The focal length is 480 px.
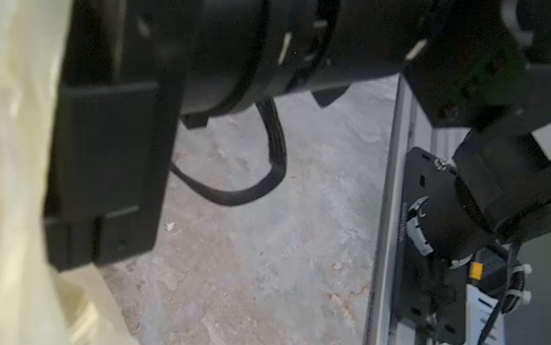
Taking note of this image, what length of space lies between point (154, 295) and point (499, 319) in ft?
1.084

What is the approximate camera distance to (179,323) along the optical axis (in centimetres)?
33.1

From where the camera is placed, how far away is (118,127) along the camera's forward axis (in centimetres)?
7.1

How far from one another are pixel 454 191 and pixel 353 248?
0.317ft

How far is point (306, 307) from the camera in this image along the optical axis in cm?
38.9

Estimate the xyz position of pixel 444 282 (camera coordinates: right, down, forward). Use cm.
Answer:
(14.9, 9.5, 44.9)

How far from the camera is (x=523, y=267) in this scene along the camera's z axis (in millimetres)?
507

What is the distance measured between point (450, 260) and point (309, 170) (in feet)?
0.492

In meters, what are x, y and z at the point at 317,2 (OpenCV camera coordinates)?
(0.008, -0.035, 0.113)

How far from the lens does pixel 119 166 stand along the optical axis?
0.253 feet

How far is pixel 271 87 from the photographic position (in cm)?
11.9

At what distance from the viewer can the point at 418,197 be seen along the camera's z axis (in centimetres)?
49.5

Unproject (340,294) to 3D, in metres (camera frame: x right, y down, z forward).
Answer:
(0.053, 0.099, 0.410)

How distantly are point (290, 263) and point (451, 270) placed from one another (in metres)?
0.159

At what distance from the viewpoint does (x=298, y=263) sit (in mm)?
407

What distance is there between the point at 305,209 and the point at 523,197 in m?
0.167

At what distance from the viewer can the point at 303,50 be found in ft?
0.384
